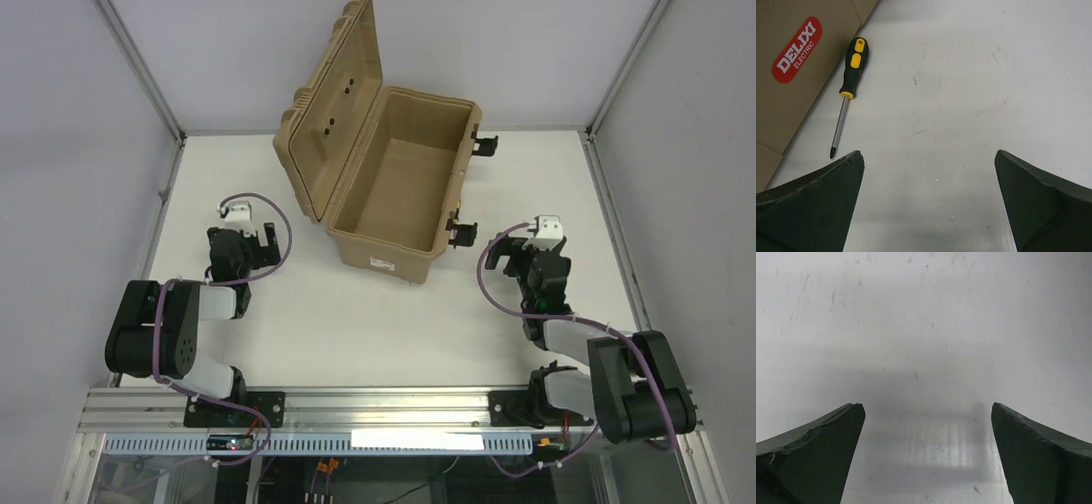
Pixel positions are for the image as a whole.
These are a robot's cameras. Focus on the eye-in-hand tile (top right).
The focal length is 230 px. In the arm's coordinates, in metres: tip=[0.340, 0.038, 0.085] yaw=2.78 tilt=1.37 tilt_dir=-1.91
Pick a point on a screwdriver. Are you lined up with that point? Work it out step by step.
Screwdriver: pixel (847, 86)
Spot straight below the gripper: (940, 183)
Error right in the image ≈ -0.103 m
Error up in the image ≈ 0.109 m
Image right, in the arm's axes = (cos(yaw), sin(yaw)) = (cos(2.78), sin(2.78)) = (-0.935, 0.354)
Image up, in the arm's axes = (-sin(yaw), cos(yaw)) = (-0.354, -0.935)
Move = error right × image right + error up × image up = -0.103 × (-0.935, 0.354) + 0.109 × (-0.354, -0.935) = (0.058, -0.138) m
Target = tip + move = (0.340, 0.038) + (0.058, -0.138) = (0.398, -0.100) m
Distance to move = √(0.058² + (-0.138)²) = 0.150 m
Lined up (within 0.02 m)? 0.150 ≥ 0.02, so no
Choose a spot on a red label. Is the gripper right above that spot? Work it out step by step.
Red label: pixel (797, 49)
Spot straight below the gripper: (940, 183)
Error right in the image ≈ -0.130 m
Error up in the image ≈ 0.117 m
Image right, in the arm's axes = (cos(yaw), sin(yaw)) = (cos(2.78), sin(2.78)) = (-0.935, 0.354)
Image up, in the arm's axes = (-sin(yaw), cos(yaw)) = (-0.354, -0.935)
Move = error right × image right + error up × image up = -0.130 × (-0.935, 0.354) + 0.117 × (-0.354, -0.935) = (0.080, -0.155) m
Target = tip + move = (0.340, 0.038) + (0.080, -0.155) = (0.420, -0.117) m
Distance to move = √(0.080² + (-0.155)²) = 0.174 m
Lined up (within 0.02 m)? 0.174 ≥ 0.02, so no
